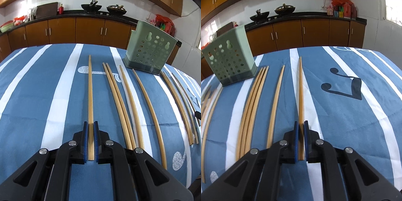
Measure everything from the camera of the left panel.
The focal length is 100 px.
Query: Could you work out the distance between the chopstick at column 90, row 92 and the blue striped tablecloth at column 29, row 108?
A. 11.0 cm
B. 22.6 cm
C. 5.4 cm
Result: A
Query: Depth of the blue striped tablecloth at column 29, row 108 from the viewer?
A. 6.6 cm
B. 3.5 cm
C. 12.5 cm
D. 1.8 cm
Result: C
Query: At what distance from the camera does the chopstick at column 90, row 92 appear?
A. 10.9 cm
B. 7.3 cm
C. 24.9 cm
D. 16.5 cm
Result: D
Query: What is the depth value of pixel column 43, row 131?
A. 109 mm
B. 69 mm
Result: A
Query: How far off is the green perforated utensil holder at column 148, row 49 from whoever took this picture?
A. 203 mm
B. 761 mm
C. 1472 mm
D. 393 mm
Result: A
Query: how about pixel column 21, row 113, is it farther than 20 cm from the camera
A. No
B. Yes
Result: A
